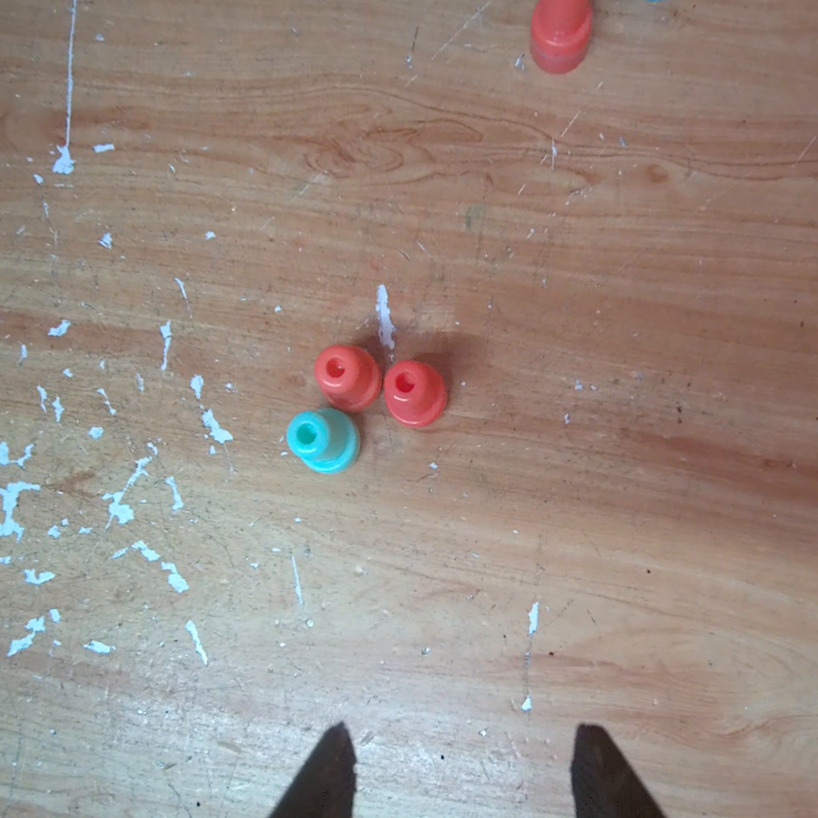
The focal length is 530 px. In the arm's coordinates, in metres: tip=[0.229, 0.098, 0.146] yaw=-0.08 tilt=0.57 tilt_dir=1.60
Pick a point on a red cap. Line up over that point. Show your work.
Red cap: at (414, 383)
Where the gripper would land: (489, 615)
Error right in the image ≈ -0.030 m
Error up in the image ≈ 0.088 m
Image right, in the arm's axes = (cos(yaw), sin(yaw)) = (cos(-0.08), sin(-0.08)) = (0.997, -0.080)
Image up, in the arm's axes = (-sin(yaw), cos(yaw)) = (0.080, 0.997)
Move = error right · image right + error up · image up = -0.030 · (0.997, -0.080) + 0.088 · (0.080, 0.997) = (-0.023, 0.090) m
Goal = tip + move = (0.229, 0.098) + (-0.023, 0.090) = (0.206, 0.188) m
Length of the move = √((-0.023)² + 0.090²) = 0.093 m
Lined up to begin with (within 0.02 m)? 0.093 ≥ 0.02, so no
